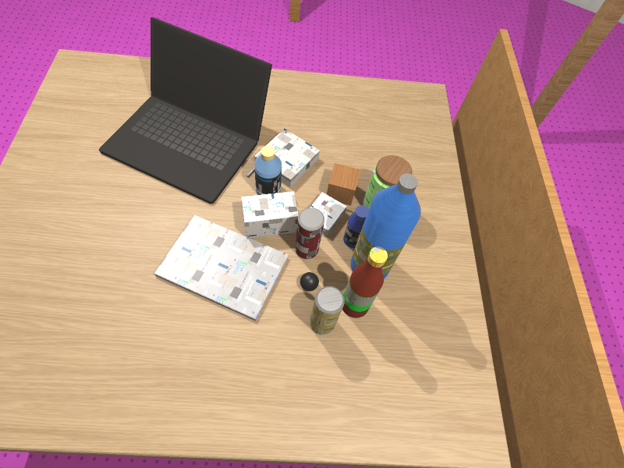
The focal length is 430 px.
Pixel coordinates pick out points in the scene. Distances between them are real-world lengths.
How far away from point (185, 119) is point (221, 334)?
0.57m

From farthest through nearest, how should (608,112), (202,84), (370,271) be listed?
(608,112) > (202,84) > (370,271)

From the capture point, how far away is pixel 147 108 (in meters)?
1.11

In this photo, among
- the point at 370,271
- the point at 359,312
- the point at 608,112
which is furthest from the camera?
the point at 608,112

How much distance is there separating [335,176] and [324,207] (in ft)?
0.25

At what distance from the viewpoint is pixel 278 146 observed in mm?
1060

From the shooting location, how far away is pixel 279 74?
1.24 metres

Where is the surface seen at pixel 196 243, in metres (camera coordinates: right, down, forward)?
(-0.252, 0.021, 0.932)

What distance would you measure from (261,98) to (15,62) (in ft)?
5.50

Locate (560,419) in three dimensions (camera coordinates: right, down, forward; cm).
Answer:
(44.9, 33.5, 77.5)

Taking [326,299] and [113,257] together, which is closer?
[326,299]

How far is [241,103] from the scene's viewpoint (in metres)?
1.05

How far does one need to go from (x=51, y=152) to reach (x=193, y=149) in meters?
0.34

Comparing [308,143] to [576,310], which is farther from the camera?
[308,143]

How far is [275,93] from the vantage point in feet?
3.92

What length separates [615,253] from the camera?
1747 mm

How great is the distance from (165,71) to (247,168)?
1.067 ft

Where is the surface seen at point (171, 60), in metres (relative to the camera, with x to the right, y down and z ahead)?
(-0.347, -0.427, 1.057)

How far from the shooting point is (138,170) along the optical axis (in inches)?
40.42

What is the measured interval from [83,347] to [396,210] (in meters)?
0.64

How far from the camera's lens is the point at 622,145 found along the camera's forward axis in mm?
2061

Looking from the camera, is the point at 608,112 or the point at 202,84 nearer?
the point at 202,84

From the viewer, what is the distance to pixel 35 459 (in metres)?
1.23
